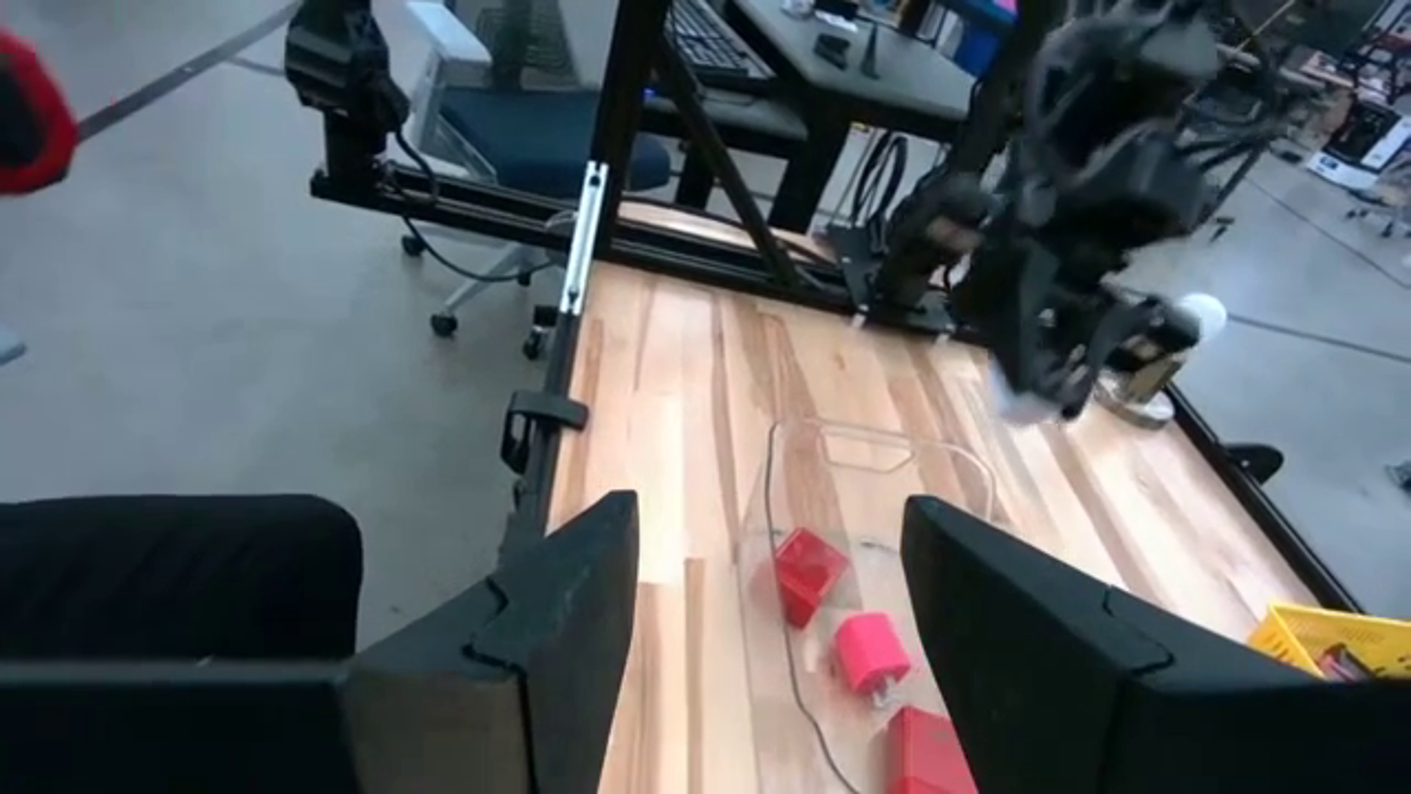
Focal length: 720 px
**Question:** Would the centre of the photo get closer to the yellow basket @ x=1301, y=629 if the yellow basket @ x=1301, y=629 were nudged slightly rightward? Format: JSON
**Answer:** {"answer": "no"}

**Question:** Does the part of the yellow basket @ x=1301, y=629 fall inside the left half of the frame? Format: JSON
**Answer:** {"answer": "no"}

